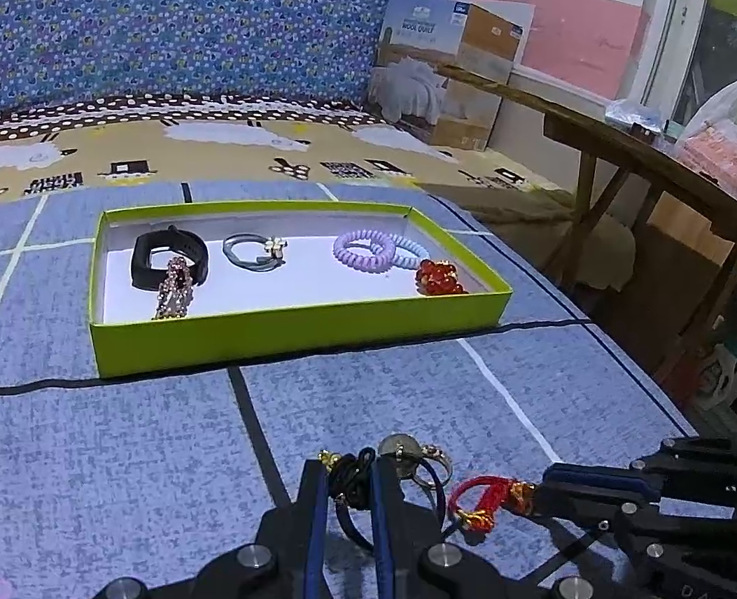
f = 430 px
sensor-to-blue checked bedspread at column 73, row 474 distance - 139 millimeters
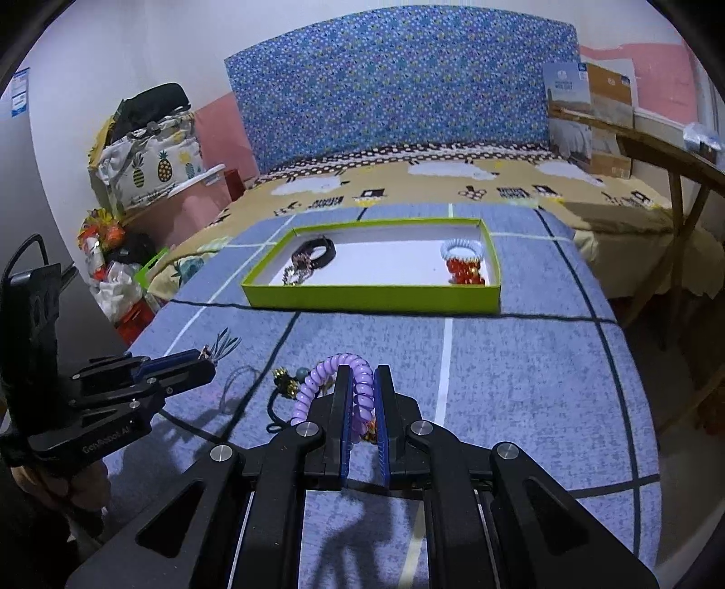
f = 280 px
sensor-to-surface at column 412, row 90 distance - 1070 millimeters
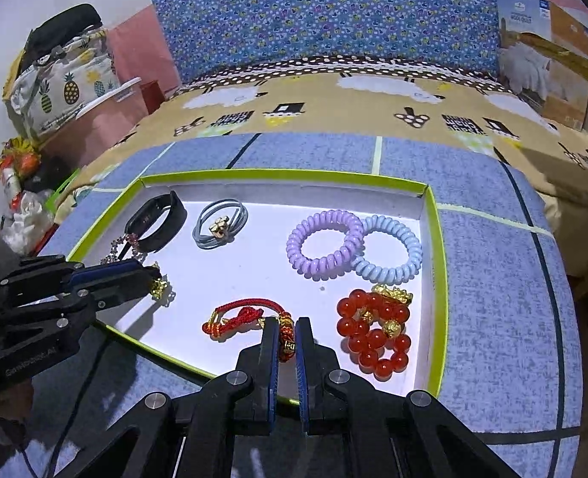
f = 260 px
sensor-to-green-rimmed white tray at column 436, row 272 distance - 128 millimeters
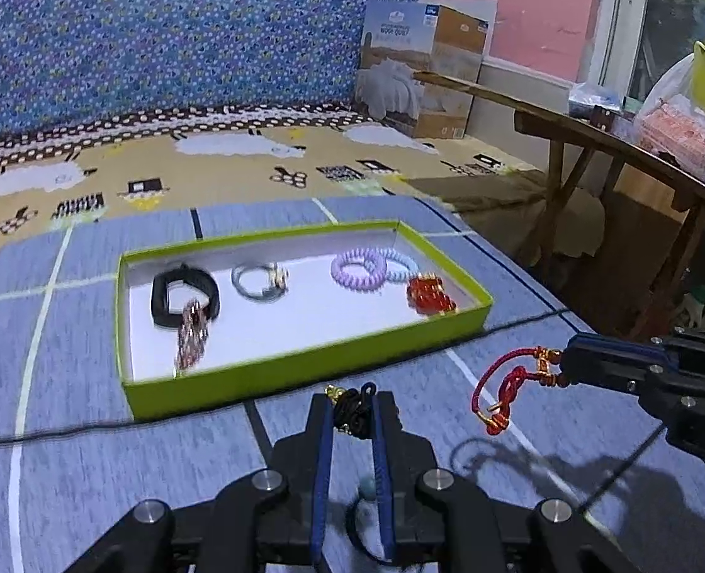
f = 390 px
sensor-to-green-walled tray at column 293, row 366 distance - 228 millimeters
